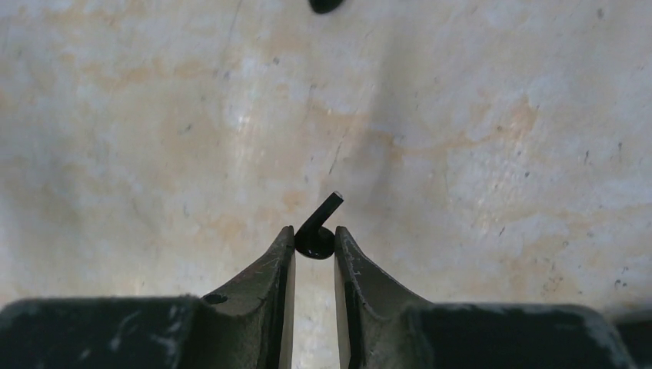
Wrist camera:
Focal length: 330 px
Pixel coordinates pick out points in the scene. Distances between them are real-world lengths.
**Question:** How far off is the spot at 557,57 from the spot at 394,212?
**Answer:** ~0.094 meters

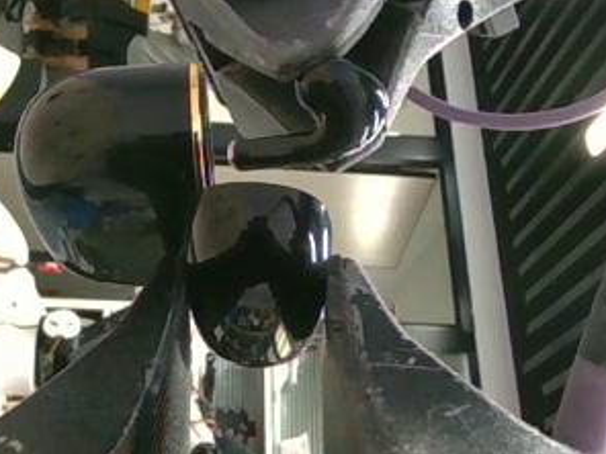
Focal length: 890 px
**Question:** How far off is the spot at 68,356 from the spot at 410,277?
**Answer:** ~3.650 meters

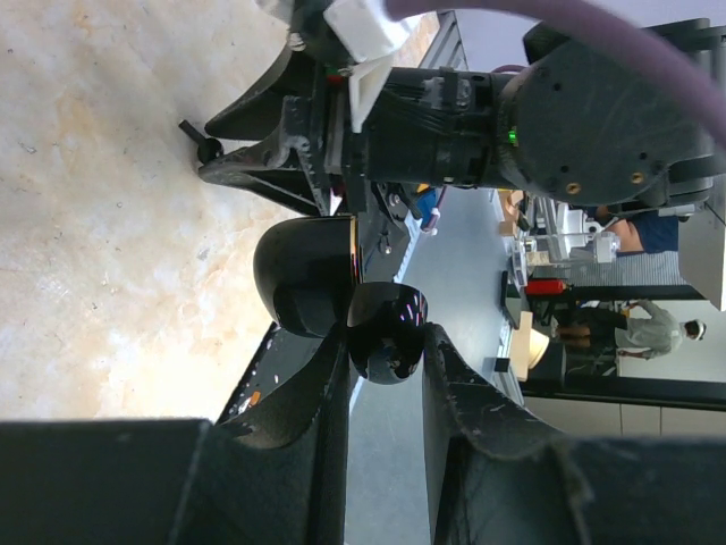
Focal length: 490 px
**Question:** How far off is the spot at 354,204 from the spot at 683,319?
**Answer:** ~4.778 meters

